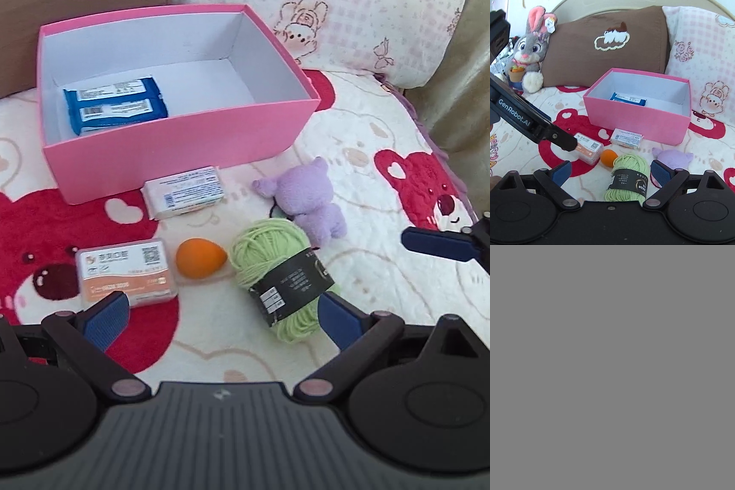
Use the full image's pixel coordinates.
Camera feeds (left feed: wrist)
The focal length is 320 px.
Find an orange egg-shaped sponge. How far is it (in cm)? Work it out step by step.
Location: (199, 258)
Edges: (177, 248), (218, 269)
Size in pixels = √((218 - 177)² + (269 - 248)²) = 46 px
Real size ≈ 4.6 cm
Distance from the camera = focal length · real size / size in pixels = 320 · 4.6 / 46 = 32.0 cm
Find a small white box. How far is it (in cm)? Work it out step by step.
Location: (183, 191)
Edges: (146, 203), (221, 182)
Size in pixels = √((221 - 146)² + (203 - 182)²) = 78 px
Real size ≈ 8.7 cm
Distance from the camera = focal length · real size / size in pixels = 320 · 8.7 / 78 = 35.7 cm
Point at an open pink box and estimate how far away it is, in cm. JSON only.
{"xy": [174, 144], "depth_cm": 30.3}
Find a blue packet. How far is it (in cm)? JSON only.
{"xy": [116, 108], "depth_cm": 37.1}
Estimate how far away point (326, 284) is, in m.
0.28
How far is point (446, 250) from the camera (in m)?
0.17
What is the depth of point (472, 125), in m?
0.67
